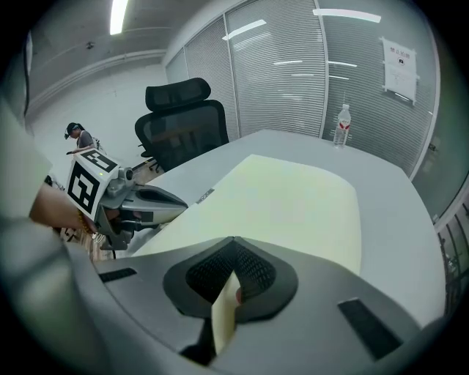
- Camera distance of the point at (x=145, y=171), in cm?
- About 247.0cm.
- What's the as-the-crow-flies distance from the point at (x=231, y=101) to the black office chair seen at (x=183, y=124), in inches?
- About 47.5in.
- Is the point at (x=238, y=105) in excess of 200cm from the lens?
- No.
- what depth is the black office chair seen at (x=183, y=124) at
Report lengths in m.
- About 0.492m.
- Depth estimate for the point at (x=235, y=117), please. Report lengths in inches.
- About 57.2in.
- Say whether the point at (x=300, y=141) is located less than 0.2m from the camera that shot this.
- No.
